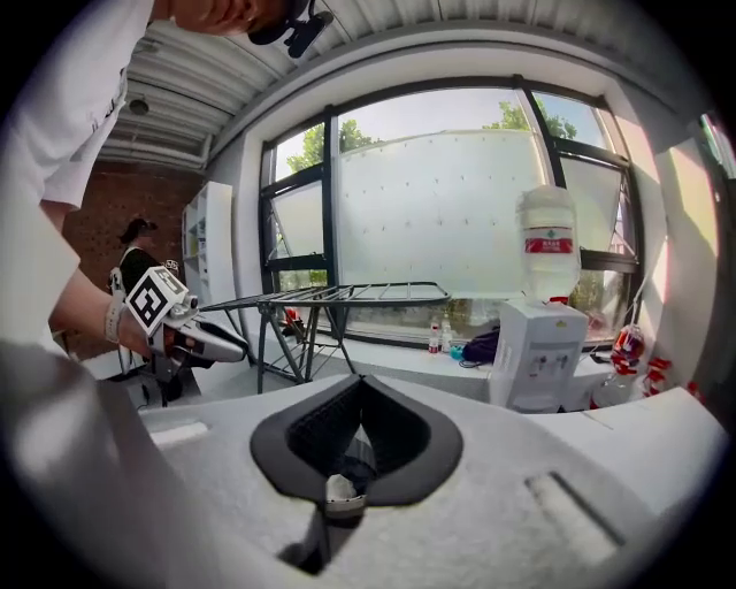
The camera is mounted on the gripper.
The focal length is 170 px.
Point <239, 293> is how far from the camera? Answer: 153.7 cm
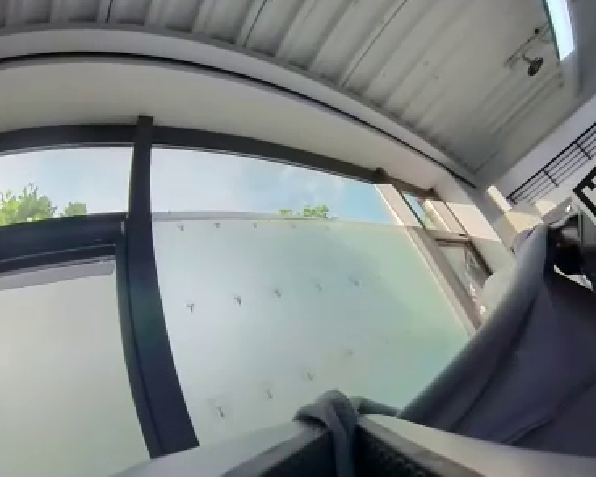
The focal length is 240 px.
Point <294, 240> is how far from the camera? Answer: 114.5 cm
